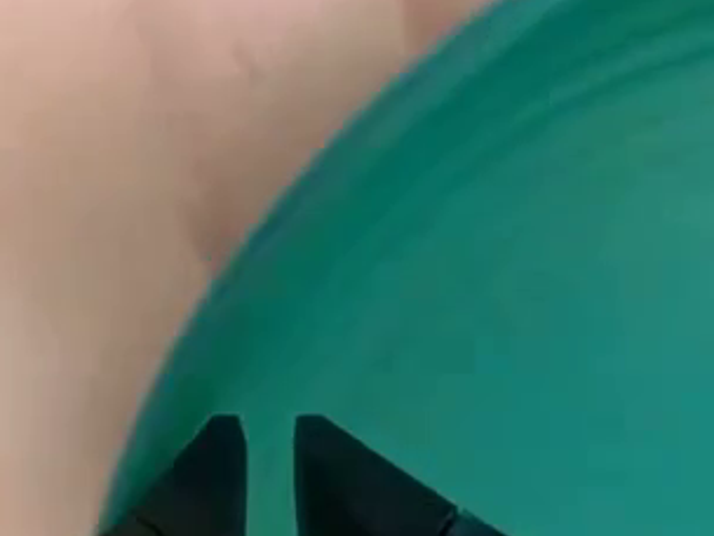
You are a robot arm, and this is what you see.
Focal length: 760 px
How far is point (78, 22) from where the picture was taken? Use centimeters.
Roughly 11.1 cm
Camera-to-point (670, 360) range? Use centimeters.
Roughly 15.1 cm
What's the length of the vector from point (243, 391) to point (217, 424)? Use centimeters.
Roughly 2.7 cm
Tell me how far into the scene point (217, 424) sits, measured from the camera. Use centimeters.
Roughly 9.9 cm
